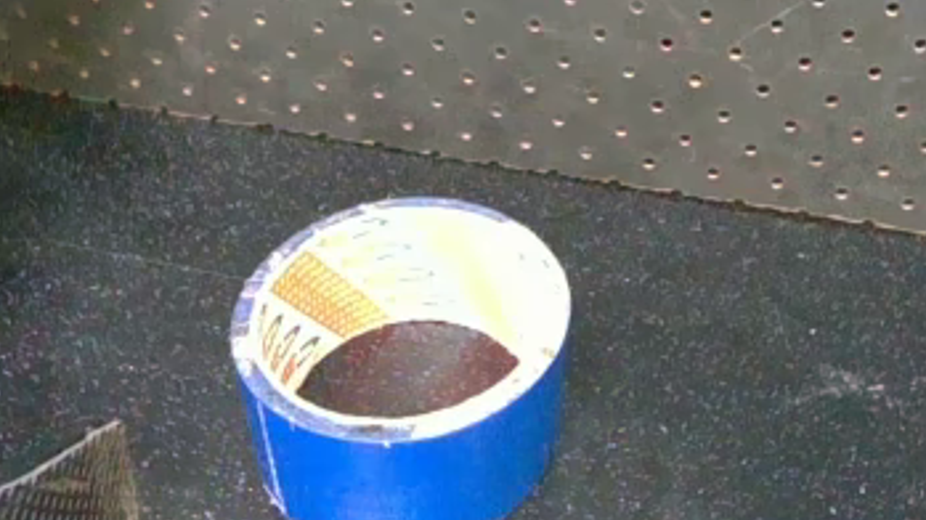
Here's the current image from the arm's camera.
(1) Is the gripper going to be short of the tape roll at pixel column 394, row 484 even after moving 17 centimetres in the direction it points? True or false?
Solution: false
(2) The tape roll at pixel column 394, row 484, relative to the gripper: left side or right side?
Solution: left
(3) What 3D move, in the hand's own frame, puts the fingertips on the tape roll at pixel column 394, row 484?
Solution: left by 3.6 centimetres / down by 9.2 centimetres / forward by 7.3 centimetres
